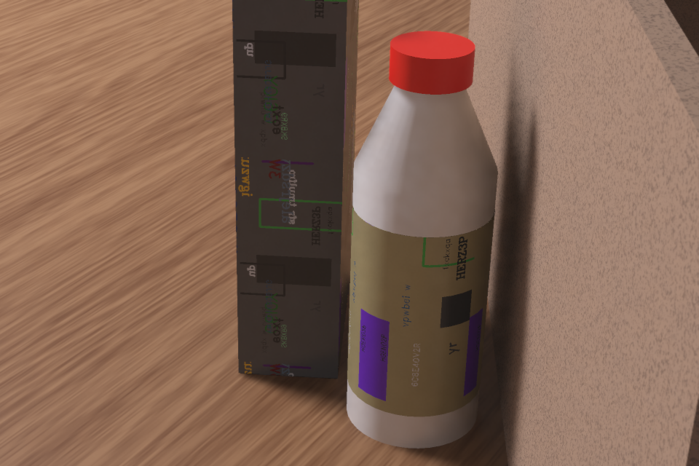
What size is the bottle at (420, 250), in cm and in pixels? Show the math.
Actual span ≈ 16.1 cm
Endpoints: (409, 447), (434, 31)
Span in the image = √((434 - 409)² + (447 - 31)²) = 417 px
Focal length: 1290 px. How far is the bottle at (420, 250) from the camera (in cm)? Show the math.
Distance from the camera = focal length · actual span / span in the image = 1290 · 16.1 / 417 = 49.8 cm
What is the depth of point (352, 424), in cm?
51.6
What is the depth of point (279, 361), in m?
0.541
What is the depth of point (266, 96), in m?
0.487
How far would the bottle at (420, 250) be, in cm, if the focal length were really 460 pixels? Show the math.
Distance from the camera = focal length · actual span / span in the image = 460 · 16.1 / 417 = 17.8 cm
